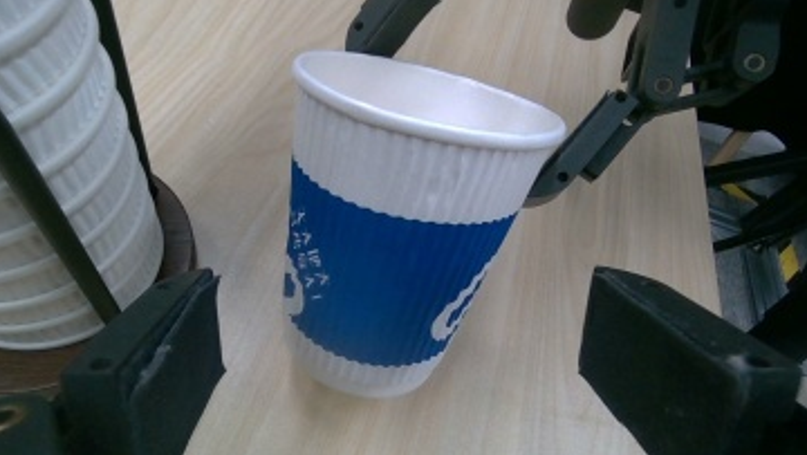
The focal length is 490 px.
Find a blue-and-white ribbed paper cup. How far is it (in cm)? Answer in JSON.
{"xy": [424, 146], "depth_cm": 11.2}
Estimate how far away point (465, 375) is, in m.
0.201
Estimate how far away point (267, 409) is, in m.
0.180
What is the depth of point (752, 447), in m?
0.063
